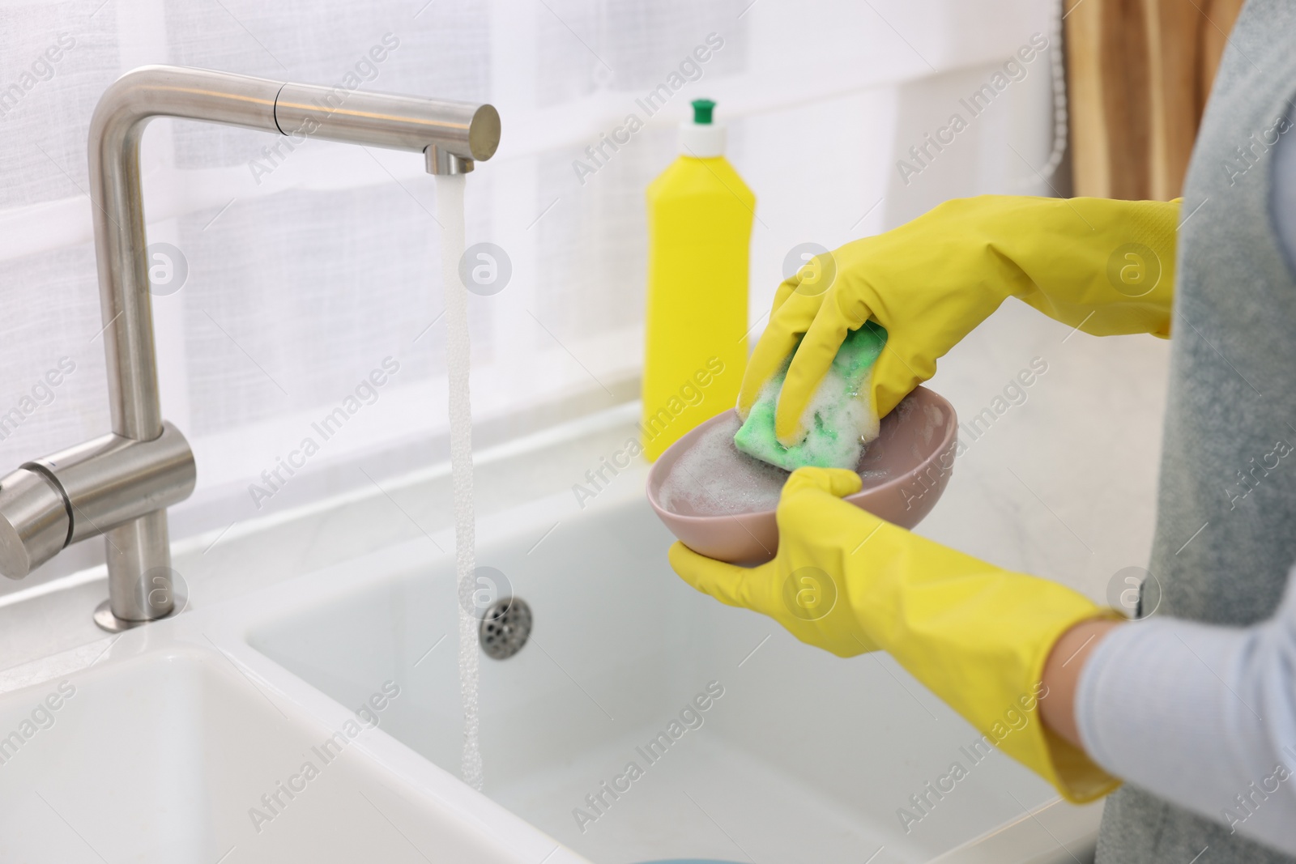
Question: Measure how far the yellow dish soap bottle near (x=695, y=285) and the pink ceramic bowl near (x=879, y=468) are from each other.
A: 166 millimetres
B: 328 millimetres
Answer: B

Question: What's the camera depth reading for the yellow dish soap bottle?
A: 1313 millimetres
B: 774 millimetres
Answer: A

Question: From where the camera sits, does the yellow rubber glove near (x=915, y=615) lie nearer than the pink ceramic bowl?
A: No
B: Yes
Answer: B

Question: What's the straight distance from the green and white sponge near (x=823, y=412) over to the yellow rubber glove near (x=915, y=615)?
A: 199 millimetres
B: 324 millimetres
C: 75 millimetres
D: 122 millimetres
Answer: A

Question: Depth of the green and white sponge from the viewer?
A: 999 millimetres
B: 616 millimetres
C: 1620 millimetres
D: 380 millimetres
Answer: A

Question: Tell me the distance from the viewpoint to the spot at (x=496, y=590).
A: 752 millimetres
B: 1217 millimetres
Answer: B

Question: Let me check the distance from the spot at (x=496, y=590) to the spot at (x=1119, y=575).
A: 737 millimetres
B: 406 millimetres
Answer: B

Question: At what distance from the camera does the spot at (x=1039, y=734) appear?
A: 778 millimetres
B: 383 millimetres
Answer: A

